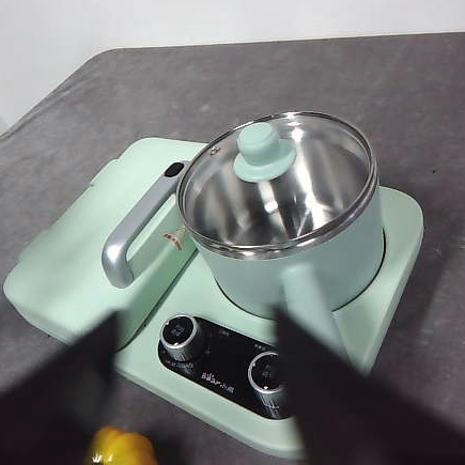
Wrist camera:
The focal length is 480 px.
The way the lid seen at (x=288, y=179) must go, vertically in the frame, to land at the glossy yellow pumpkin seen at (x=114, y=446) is down.
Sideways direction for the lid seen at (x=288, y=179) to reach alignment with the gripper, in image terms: left.
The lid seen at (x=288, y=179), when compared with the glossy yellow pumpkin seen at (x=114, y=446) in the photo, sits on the right.
